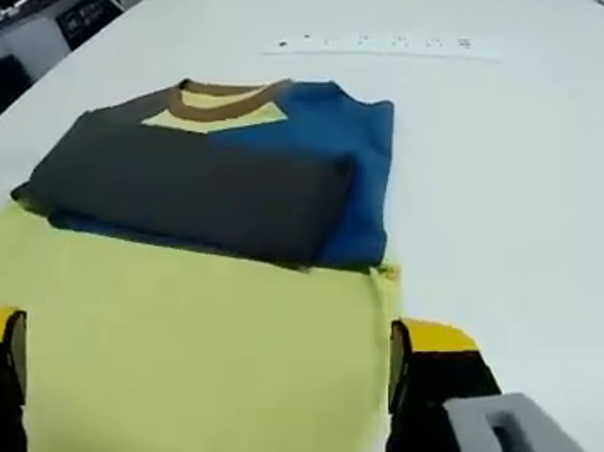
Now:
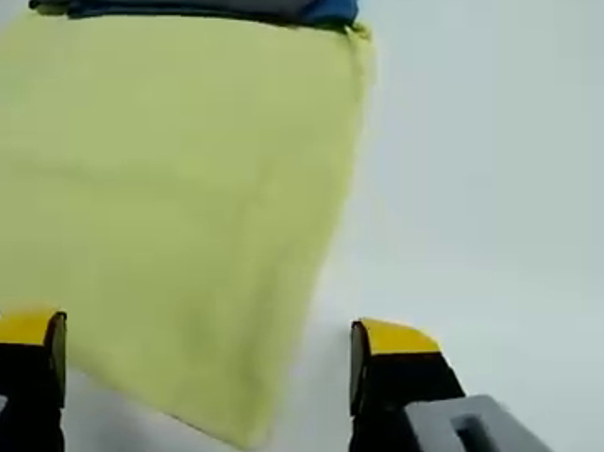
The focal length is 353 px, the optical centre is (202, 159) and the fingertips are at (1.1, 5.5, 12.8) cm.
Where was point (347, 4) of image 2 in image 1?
[371, 228]
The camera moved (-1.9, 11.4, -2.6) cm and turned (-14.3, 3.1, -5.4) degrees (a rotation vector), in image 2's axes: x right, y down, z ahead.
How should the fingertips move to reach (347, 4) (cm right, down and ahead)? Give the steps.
Match in image 1: (371, 228)
Lens distortion: too large to triangulate
Depth ≈ 22.2 cm
Right of the camera ≈ 10.4 cm
Down from the camera ≈ -11.2 cm
Offset = (right, down, depth) - fingertips = (10.4, -11.2, 22.2) - (1.1, 5.5, 12.8) = (9.3, -16.7, 9.4) cm
Is that point where the fingertips would close? no
